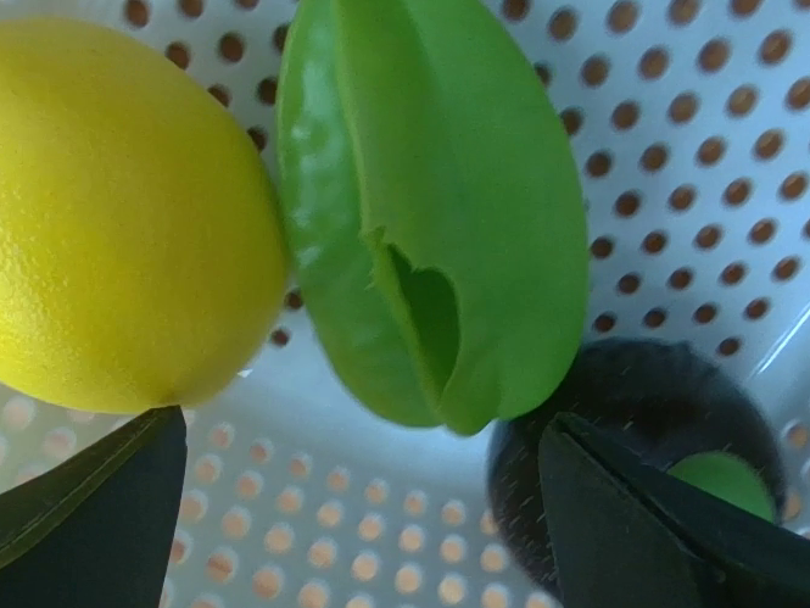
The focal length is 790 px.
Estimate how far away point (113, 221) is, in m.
0.127
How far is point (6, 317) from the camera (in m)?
0.127
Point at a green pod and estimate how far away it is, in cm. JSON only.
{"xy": [431, 174], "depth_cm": 13.2}
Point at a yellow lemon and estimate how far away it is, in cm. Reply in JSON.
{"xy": [65, 211], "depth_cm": 12.4}
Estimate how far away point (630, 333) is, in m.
0.200
